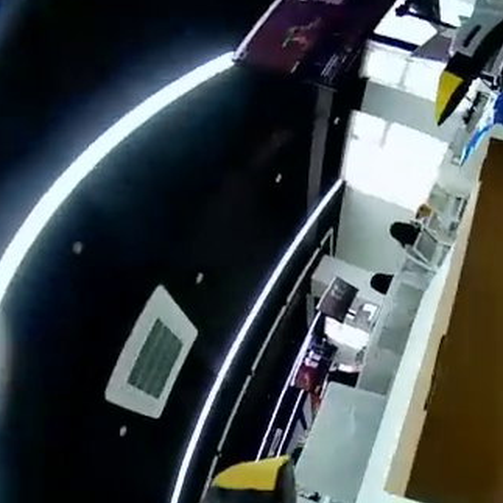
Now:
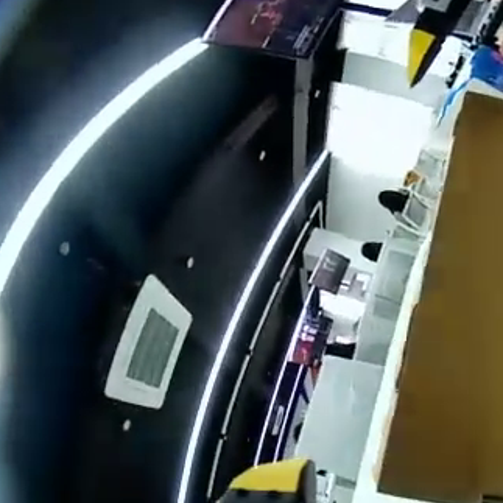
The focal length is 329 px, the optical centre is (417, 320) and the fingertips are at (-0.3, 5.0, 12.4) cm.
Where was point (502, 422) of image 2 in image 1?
out of view
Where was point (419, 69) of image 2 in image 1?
[446, 108]
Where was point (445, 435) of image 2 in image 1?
[463, 445]
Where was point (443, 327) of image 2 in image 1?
[464, 352]
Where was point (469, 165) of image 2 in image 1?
[490, 207]
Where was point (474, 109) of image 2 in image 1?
[498, 155]
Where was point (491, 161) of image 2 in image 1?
out of view
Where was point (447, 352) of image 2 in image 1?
[466, 373]
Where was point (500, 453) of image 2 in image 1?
out of view
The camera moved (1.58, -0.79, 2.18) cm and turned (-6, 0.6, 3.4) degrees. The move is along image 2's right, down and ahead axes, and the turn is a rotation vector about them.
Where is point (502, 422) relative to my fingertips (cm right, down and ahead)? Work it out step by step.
Same point in image 1: out of view, so can't triangulate
Depth by eye ~ 13.9 cm
Right of the camera ~ 3.8 cm
Down from the camera ~ 4.6 cm
Offset = (right, down, depth) - fingertips = (3.8, 4.6, 13.9) - (-0.3, 5.0, 12.4) = (4.1, -0.4, 1.5) cm
Between the fingers? maybe
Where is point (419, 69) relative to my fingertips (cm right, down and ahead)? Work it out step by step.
Same point in image 1: (446, 108)
Lens distortion: too large to triangulate
Depth by eye ~ 19.6 cm
Right of the camera ~ 0.2 cm
Down from the camera ~ -19.1 cm
Offset = (right, down, depth) - fingertips = (0.2, -19.1, 19.6) - (-0.3, 5.0, 12.4) = (0.5, -24.1, 7.2) cm
Between the fingers? no
